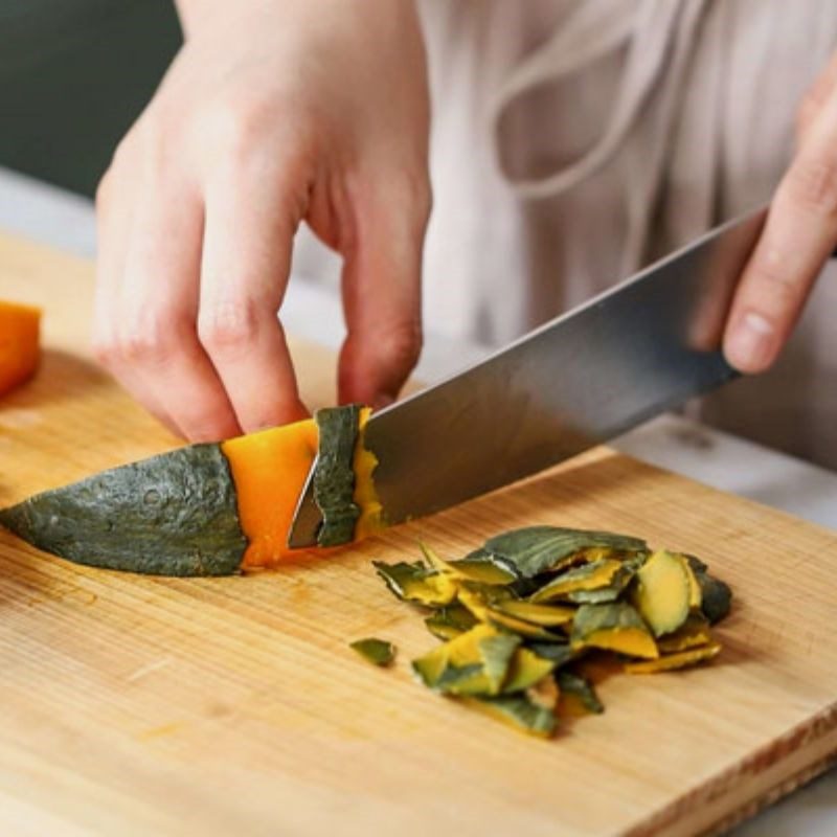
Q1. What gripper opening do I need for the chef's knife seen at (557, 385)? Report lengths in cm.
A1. 3.9 cm

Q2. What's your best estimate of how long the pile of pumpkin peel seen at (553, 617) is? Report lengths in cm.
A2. 10.3 cm

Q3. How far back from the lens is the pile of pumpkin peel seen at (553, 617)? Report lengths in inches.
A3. 29.8 in

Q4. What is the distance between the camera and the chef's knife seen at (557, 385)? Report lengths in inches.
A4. 33.8 in

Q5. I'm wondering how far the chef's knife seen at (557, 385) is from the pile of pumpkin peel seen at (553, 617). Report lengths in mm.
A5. 120 mm

